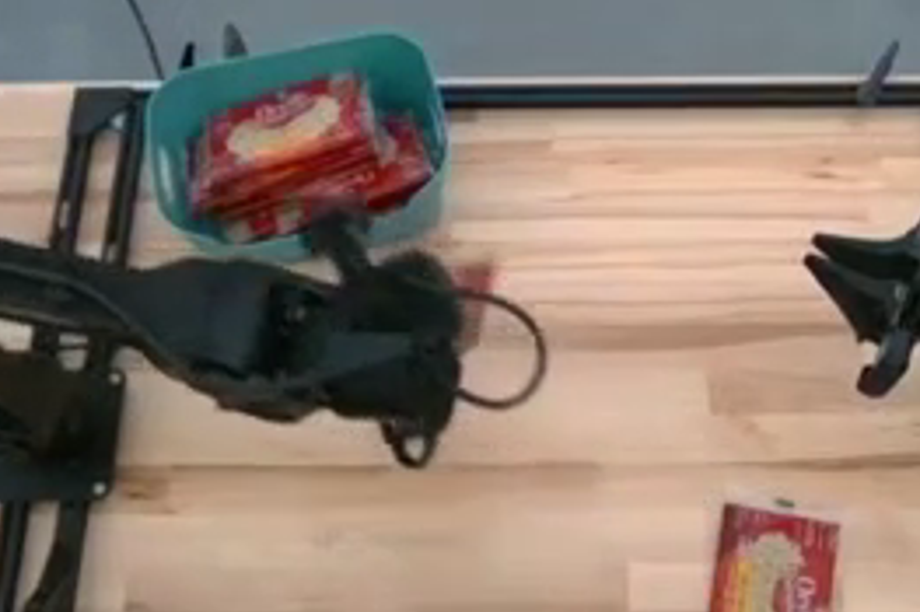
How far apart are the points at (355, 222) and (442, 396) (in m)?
0.155
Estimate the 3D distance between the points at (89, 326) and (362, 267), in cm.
20.2
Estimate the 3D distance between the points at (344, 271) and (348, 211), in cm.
4.5
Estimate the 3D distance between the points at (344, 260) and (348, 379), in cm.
14.3
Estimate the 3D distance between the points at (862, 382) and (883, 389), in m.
0.016
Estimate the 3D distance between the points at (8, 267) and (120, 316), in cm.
6.9
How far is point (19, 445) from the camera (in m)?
0.904
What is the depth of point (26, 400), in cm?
88.6
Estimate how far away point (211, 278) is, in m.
0.640
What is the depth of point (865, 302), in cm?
87.7
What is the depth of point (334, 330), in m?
0.671
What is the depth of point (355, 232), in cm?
76.5
